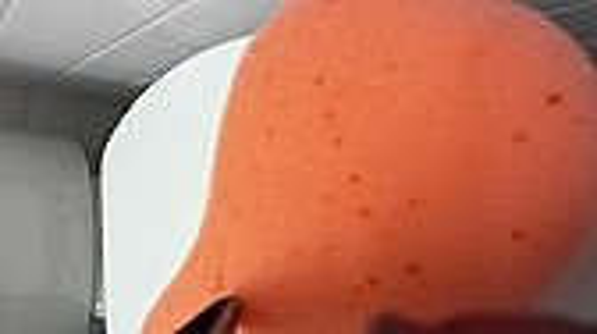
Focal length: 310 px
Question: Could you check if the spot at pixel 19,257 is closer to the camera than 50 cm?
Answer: yep

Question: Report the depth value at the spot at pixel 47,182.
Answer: 35.0 cm

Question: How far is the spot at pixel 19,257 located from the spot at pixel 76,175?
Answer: 10.1 cm

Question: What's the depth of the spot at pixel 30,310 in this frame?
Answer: 32.5 cm

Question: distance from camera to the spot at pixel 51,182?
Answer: 35.1 cm

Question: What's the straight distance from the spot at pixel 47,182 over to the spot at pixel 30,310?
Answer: 13.6 cm

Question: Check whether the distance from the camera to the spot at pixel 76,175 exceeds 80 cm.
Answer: nope

